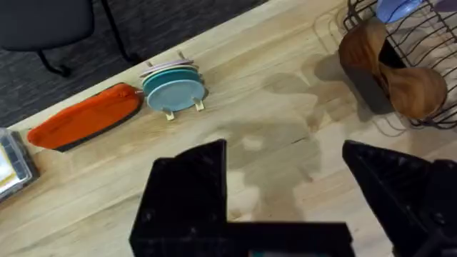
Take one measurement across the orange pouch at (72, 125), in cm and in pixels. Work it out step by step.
Real size ≈ 23.2 cm
Edges: (35, 144), (138, 94)
Size in the image = sqrt((138 - 35)^2 + (144 - 94)^2) = 114 px
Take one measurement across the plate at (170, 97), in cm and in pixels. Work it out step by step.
Real size ≈ 11.4 cm
Edges: (147, 99), (204, 91)
Size in the image = sqrt((204 - 147)^2 + (99 - 91)^2) = 58 px
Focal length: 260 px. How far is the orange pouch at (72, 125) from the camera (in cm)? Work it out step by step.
Distance = focal length * real size / size in the image = 260 * 23.2 / 114 = 52.9 cm
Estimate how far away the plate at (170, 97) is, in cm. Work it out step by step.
Distance = focal length * real size / size in the image = 260 * 11.4 / 58 = 51.1 cm
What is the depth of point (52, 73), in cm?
162.5
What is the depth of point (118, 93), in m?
0.514
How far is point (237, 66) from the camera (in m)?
0.587
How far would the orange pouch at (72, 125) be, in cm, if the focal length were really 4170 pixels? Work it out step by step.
Distance = focal length * real size / size in the image = 4170 * 23.2 / 114 = 848.6 cm
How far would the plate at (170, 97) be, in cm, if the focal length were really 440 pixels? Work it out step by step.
Distance = focal length * real size / size in the image = 440 * 11.4 / 58 = 86.5 cm
